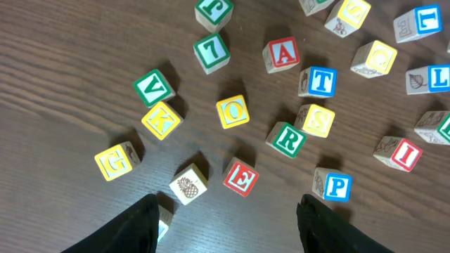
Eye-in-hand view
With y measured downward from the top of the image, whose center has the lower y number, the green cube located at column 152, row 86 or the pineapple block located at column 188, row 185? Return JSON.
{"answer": "the green cube"}
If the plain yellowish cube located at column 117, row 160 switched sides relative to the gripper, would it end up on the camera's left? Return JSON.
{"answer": "no"}
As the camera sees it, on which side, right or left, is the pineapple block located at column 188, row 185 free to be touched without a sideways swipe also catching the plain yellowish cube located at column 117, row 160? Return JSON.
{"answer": "right"}
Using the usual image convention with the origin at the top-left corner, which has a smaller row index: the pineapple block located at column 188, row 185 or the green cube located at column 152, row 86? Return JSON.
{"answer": "the green cube"}
